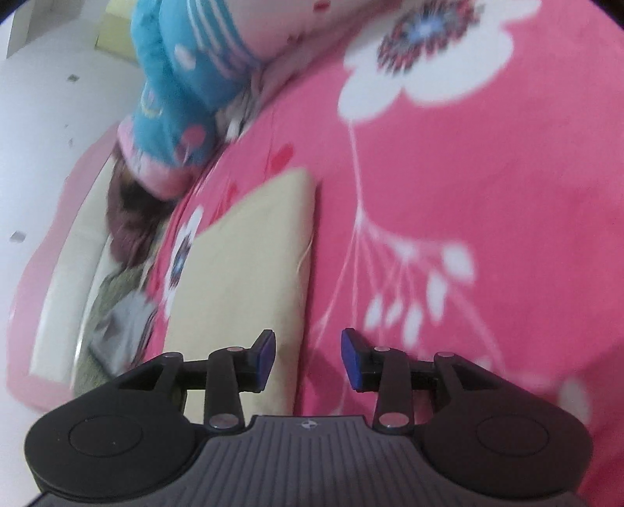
The image puts the spot at (x=216, y=362) at a depth of 3 inches.
The image puts the spot at (x=506, y=150) at a depth of 5 inches.
The image puts the spot at (x=246, y=137) at a depth of 21 inches.
The image puts the spot at (x=506, y=208) at a depth of 4 inches.
The image puts the spot at (x=163, y=122) at a depth of 20 inches.
